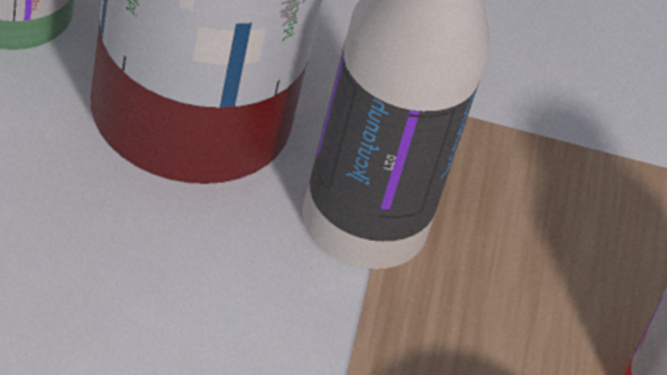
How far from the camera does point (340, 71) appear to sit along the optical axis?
0.63m

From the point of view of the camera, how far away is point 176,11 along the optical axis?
2.071 feet

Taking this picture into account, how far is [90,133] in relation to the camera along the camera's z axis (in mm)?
697

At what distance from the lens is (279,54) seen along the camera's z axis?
654 millimetres

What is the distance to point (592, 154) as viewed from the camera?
736 millimetres

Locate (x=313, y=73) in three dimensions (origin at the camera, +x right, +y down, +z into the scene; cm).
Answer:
(-0.8, -4.4, 73.9)

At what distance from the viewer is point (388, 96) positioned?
61.6cm

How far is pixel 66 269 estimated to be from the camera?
2.142 feet

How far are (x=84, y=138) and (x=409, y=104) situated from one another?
0.457ft

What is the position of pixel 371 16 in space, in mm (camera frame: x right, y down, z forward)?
(12, -54, 610)

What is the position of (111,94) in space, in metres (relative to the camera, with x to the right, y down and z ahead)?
(-0.079, -0.033, 0.679)

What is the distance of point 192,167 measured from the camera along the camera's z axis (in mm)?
683

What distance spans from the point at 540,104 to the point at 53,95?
0.19m

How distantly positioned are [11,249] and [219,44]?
101mm

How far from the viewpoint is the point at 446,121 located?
0.63 meters
